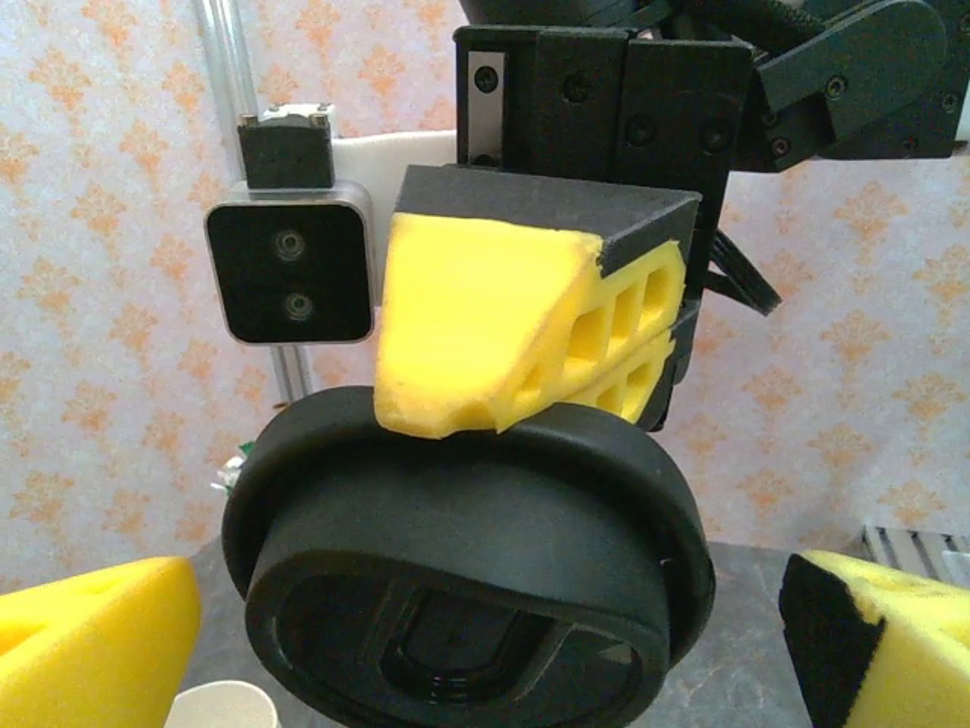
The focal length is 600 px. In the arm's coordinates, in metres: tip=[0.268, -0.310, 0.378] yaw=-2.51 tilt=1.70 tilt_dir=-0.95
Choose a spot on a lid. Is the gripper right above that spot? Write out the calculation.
Lid: pixel (469, 577)
Where the gripper would land: (485, 586)
Error right in the image ≈ 0.000 m
Error up in the image ≈ -0.016 m
Image right, in the arm's axes = (cos(yaw), sin(yaw)) = (cos(-2.51), sin(-2.51)) = (-0.807, -0.590)
Image up, in the arm's axes = (-sin(yaw), cos(yaw)) = (0.590, -0.807)
Move = error right × image right + error up × image up = 0.000 × (-0.807, -0.590) + (-0.016) × (0.590, -0.807) = (-0.009, 0.013) m
Target = tip + move = (0.268, -0.310) + (-0.009, 0.013) = (0.259, -0.297) m
Length of the move = √((-0.009)² + 0.013²) = 0.016 m
Lined up (within 0.02 m)? 0.016 < 0.02, so yes
